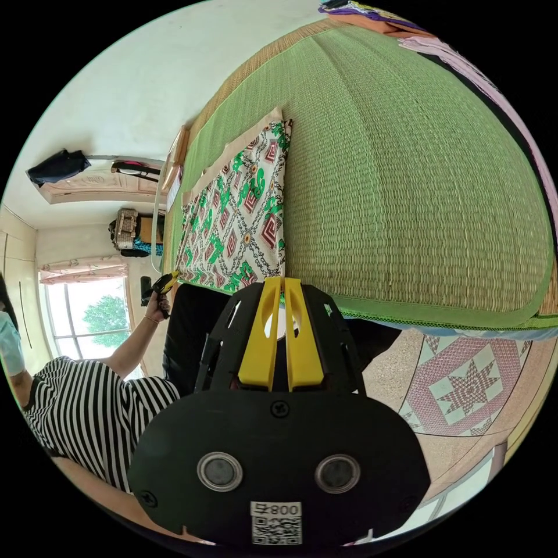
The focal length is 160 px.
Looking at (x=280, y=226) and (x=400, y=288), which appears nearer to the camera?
(x=400, y=288)

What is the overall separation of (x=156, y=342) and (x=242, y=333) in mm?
3574

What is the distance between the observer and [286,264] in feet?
0.71

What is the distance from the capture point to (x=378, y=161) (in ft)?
0.40

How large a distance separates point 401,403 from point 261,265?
914 mm

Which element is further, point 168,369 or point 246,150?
point 168,369

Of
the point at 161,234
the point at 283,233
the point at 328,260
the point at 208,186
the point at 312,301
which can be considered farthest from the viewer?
the point at 161,234

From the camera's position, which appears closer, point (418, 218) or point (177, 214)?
point (418, 218)

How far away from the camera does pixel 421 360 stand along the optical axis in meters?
0.50

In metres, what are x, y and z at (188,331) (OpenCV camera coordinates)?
(-0.316, 0.156, 0.481)

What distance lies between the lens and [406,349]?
55.3 centimetres

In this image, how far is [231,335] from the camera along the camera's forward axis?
0.08m

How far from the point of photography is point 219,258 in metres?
0.33

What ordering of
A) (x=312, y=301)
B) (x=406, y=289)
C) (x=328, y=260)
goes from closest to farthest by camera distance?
(x=312, y=301) → (x=406, y=289) → (x=328, y=260)

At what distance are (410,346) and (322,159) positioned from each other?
74.6cm

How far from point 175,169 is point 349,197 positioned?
3.410ft

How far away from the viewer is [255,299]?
0.318 ft

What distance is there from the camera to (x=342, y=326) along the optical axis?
8.2 cm

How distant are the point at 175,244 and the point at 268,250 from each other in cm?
73.7

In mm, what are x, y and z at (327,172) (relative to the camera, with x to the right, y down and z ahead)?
(54, -134, 166)

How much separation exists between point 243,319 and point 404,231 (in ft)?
0.49

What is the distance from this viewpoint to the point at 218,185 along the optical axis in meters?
0.36

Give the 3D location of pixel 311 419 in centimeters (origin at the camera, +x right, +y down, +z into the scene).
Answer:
(0.9, 4.3, 4.1)
